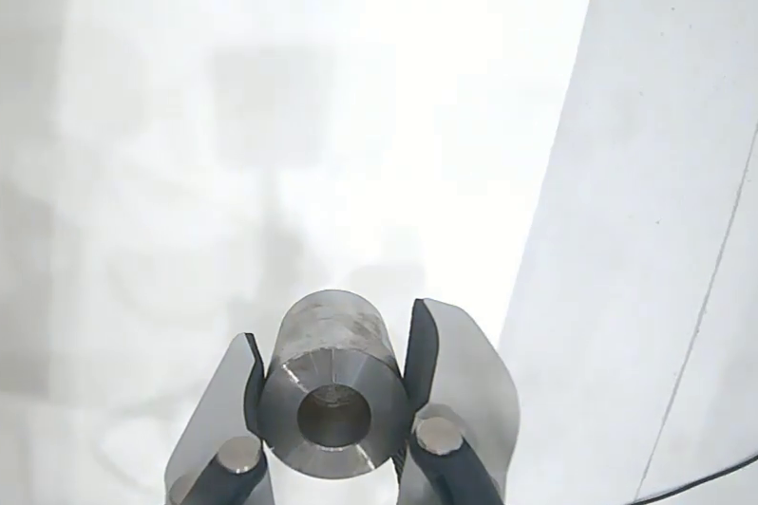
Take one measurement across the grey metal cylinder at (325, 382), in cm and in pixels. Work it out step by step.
True span ≈ 3.1 cm
Edges: (268, 367), (409, 405)
Apparent span = √((409 − 268)² + (405 − 367)²) = 146 px
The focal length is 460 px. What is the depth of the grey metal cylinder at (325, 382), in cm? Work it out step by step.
Distance = focal length × true span ÷ apparent span = 460 × 3.1 ÷ 146 = 9.8 cm
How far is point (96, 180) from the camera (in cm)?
19.4
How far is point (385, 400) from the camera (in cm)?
10.0
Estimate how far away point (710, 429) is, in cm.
75.2
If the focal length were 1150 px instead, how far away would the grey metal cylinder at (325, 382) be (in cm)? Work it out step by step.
Distance = focal length × true span ÷ apparent span = 1150 × 3.1 ÷ 146 = 24.4 cm
